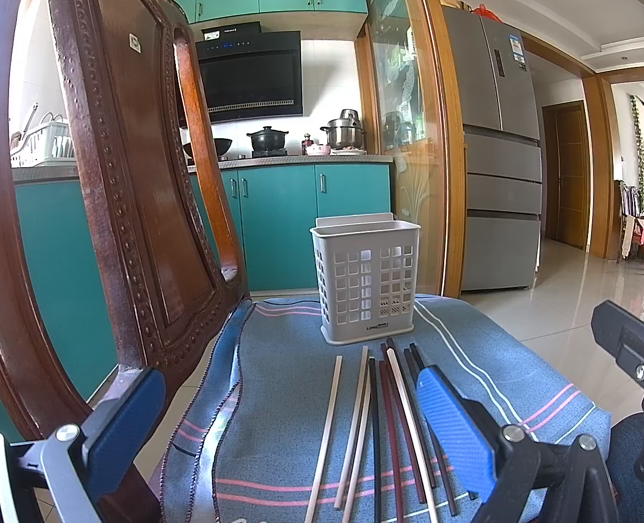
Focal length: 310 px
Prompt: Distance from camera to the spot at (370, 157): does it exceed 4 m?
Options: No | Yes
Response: No

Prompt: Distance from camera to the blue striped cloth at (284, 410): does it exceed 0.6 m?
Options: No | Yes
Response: No

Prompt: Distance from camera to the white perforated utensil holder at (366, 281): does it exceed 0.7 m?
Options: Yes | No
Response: No

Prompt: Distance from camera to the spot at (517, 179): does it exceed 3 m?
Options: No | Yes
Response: No

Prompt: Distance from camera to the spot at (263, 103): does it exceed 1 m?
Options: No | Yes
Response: Yes

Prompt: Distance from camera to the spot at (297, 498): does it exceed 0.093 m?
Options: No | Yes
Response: Yes

